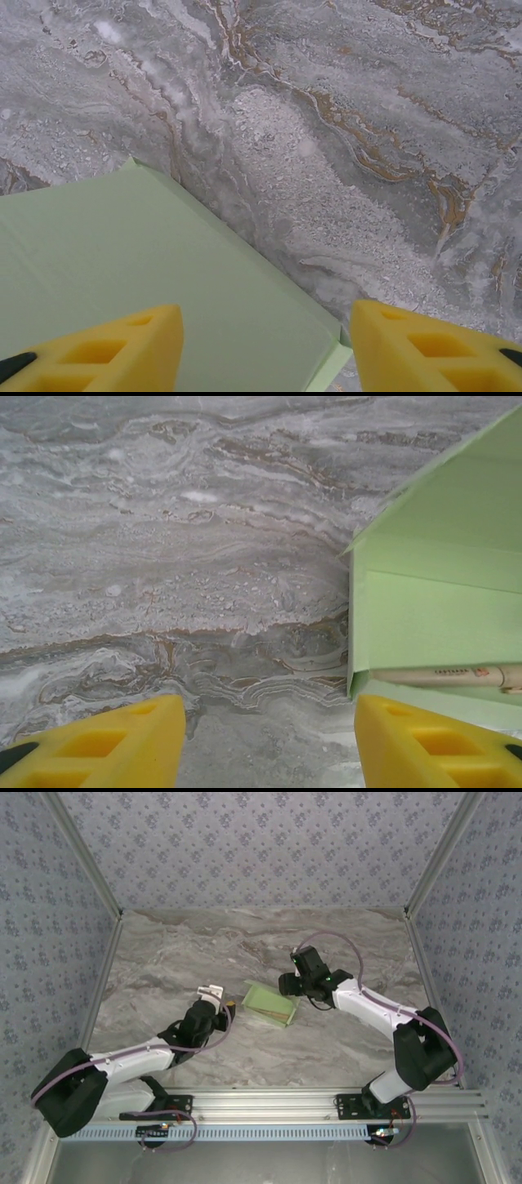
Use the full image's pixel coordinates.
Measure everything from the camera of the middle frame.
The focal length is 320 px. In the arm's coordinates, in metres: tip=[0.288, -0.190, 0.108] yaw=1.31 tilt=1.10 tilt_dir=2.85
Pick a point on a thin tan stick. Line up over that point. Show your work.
Thin tan stick: at (457, 676)
Spot straight below the gripper: (260, 766)
Error right in the image ≈ 0.120 m
Error up in the image ≈ 0.048 m
Image right, in the arm's axes = (cos(yaw), sin(yaw)) = (cos(1.31), sin(1.31)) = (0.258, 0.966)
Image up, in the arm's axes = (-sin(yaw), cos(yaw)) = (-0.966, 0.258)
Move = error right · image right + error up · image up = 0.120 · (0.258, 0.966) + 0.048 · (-0.966, 0.258) = (-0.015, 0.128) m
Goal = tip + move = (0.288, -0.190) + (-0.015, 0.128) = (0.273, -0.062) m
Distance to move = √((-0.015)² + 0.128²) = 0.129 m
Lined up already (within 0.02 m)? 0.129 ≥ 0.02, so no
